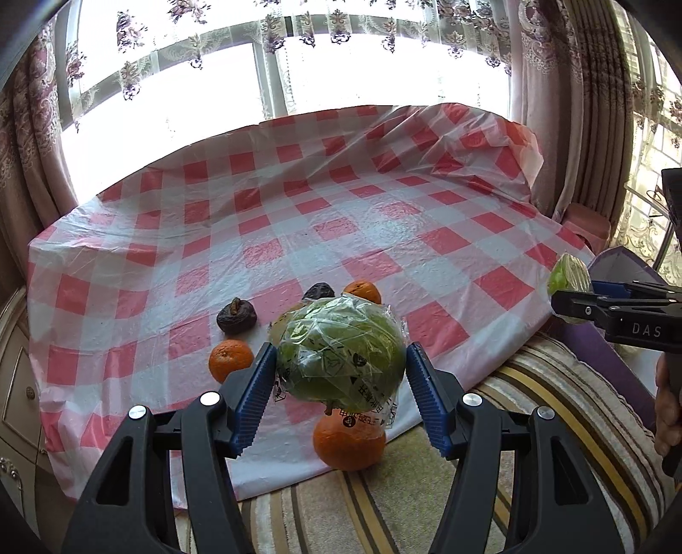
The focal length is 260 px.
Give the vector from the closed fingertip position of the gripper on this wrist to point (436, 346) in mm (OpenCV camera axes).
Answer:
(81, 20, 80)

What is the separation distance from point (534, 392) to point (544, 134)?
3.670 feet

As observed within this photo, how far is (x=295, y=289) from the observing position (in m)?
0.291

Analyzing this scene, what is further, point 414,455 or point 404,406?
point 404,406

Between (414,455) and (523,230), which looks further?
(523,230)

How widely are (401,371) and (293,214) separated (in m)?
0.394

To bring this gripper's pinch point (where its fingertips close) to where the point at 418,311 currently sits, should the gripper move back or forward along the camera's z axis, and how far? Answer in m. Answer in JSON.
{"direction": "forward", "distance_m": 0.113}

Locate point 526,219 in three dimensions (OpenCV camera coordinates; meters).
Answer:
(0.316, -0.110, 0.360)

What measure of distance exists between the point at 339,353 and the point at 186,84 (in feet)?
2.446

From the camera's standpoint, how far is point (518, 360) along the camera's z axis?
19.5 cm

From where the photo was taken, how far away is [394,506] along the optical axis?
11.3 centimetres

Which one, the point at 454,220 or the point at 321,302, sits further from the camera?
the point at 454,220

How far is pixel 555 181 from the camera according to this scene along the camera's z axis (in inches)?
31.88

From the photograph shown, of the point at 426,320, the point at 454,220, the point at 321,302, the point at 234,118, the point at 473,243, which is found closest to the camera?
the point at 321,302

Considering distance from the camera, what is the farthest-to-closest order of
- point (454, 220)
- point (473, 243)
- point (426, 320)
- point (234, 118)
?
point (234, 118) > point (454, 220) > point (473, 243) > point (426, 320)

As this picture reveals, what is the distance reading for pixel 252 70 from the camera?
21.04 inches

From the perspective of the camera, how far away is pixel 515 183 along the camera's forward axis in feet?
1.247

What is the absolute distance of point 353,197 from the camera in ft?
1.552

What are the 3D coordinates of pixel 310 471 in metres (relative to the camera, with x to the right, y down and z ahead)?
(-0.021, 0.128, 0.143)

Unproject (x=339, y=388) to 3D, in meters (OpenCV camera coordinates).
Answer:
(-0.001, 0.037, 0.089)

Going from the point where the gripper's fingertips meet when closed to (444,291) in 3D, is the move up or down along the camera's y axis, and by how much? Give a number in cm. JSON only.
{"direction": "up", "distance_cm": 2.6}

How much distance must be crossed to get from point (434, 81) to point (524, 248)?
2.433 ft

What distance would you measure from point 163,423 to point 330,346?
66 millimetres

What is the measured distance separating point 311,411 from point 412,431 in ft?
0.250

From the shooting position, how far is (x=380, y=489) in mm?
125

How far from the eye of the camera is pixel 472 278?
10.58 inches

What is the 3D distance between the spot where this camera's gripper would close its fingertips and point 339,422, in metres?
0.045
